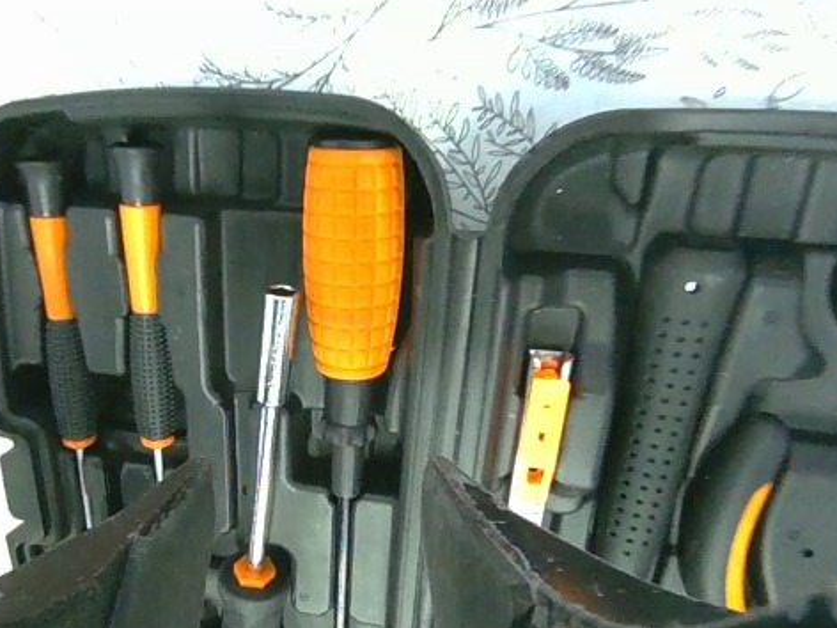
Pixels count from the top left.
Input: Counting sideways only, which of the fat orange-handled driver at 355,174 or the black-and-orange handle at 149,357 sits farther from the right side of the frame?
1. the fat orange-handled driver
2. the black-and-orange handle
Output: 2.
Input: Moving the fat orange-handled driver only sideways to close the gap with the black-and-orange handle, does it go right or left?
1. right
2. left
Output: 2.
Input: To get the tool case at 687,251 more centred, should the arm rotate the camera a bit left?
1. no
2. yes
Output: 1.
